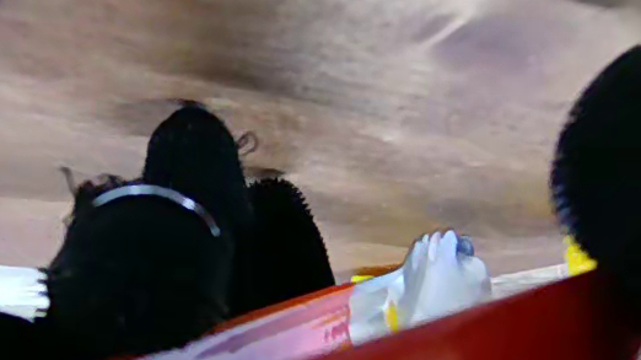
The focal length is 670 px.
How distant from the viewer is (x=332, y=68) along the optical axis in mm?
108

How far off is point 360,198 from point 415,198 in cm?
1.5

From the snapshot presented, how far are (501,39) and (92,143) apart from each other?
74 millimetres

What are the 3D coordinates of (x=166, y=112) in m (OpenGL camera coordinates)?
(-0.027, 0.012, -0.116)

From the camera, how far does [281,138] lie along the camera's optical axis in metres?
0.14

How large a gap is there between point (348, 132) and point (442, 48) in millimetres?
32

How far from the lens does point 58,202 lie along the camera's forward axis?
0.527ft

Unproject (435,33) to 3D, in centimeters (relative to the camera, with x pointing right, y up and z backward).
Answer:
(1.6, 2.1, -10.2)

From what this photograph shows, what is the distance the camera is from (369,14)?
9.5 centimetres

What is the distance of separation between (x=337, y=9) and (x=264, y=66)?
0.02 m

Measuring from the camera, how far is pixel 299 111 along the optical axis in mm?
122

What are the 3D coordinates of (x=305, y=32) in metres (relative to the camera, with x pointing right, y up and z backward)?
(-0.003, 0.021, -0.098)

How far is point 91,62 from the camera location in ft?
0.32

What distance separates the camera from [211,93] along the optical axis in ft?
0.36

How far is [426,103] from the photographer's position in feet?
0.41

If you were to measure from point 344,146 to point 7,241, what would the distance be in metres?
0.12

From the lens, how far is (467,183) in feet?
0.57
